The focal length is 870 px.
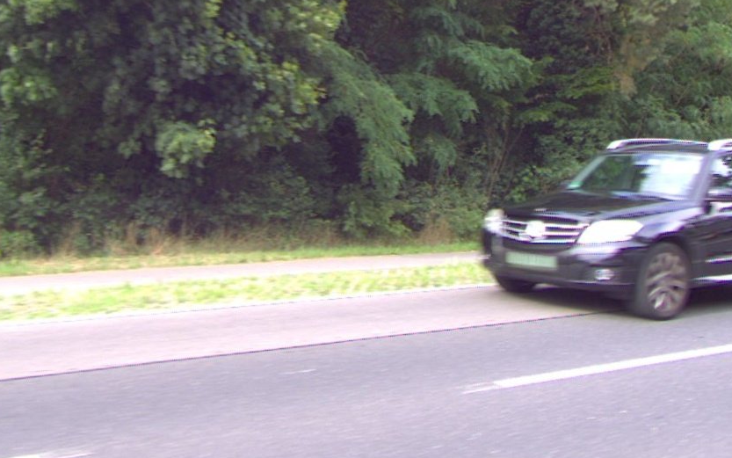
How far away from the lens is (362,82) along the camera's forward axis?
1603 centimetres

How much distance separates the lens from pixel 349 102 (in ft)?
52.4

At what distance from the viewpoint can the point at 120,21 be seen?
1284 centimetres

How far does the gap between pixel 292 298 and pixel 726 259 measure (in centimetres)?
435

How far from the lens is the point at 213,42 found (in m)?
12.1

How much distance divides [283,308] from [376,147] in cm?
842

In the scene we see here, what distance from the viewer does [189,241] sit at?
1451 centimetres

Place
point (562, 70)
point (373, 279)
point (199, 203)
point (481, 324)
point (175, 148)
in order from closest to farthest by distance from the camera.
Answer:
point (481, 324)
point (373, 279)
point (175, 148)
point (199, 203)
point (562, 70)

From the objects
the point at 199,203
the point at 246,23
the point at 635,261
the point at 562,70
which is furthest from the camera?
the point at 562,70

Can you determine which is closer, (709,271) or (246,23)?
(709,271)

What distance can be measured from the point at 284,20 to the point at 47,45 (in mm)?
3699

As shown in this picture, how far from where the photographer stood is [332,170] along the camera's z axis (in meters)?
18.5

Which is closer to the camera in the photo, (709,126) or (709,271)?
(709,271)

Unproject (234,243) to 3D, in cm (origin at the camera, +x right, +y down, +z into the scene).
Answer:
(-225, 25, 1475)

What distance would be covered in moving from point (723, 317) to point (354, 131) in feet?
26.0

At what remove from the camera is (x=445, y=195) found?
19.0 meters

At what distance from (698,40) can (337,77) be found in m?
12.5

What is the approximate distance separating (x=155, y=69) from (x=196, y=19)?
3.33 ft

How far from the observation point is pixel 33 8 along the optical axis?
10471 millimetres

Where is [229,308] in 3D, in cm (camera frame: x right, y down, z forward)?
(-124, 70, 783)

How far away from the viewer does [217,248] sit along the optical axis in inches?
561

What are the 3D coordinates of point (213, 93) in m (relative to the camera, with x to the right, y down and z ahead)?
(-2.37, -2.03, 13.32)

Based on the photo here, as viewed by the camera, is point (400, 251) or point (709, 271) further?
point (400, 251)
